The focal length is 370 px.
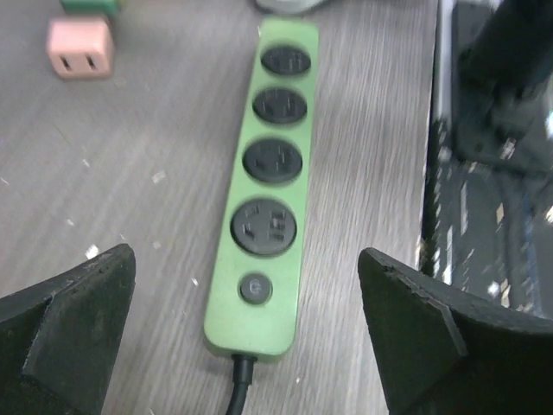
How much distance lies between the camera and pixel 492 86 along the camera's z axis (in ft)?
0.998

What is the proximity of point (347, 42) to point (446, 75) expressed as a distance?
8.9 cm

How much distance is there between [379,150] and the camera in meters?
0.281

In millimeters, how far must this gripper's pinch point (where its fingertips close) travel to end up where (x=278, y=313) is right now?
49

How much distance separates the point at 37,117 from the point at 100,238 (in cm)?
11.1

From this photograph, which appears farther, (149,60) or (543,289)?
(149,60)

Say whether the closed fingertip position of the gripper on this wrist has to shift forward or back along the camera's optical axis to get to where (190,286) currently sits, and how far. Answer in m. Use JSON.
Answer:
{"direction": "forward", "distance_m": 0.064}

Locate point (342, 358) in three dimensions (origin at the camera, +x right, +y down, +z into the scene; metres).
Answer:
(0.036, 0.082, 0.206)

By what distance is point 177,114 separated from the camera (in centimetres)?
27.2

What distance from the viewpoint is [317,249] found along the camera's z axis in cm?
23.5

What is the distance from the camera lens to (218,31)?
322 millimetres

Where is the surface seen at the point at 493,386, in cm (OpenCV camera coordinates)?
(3.9, 3.2, 6.8)

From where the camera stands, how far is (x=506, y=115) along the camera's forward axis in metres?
0.297

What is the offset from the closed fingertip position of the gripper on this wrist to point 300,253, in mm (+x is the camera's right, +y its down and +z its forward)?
(25, 6, 52)

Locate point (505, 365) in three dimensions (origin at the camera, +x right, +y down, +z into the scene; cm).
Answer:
(3.9, 2.7, 6.5)

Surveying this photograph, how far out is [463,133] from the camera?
28.7cm

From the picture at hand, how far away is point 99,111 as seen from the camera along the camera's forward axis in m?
0.265

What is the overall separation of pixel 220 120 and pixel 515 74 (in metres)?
0.221

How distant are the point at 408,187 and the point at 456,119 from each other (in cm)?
7.6

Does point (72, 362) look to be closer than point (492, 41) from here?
Yes

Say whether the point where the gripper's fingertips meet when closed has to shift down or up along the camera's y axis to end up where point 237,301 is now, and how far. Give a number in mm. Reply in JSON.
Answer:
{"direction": "down", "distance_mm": 28}

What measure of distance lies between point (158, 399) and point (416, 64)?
32.2cm

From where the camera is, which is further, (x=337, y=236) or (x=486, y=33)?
(x=486, y=33)

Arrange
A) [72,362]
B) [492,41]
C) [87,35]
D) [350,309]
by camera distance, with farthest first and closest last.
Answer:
[492,41] → [87,35] → [350,309] → [72,362]

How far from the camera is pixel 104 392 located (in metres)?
0.114

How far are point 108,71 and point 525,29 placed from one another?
0.297 meters

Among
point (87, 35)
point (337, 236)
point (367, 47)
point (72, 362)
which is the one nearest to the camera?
point (72, 362)
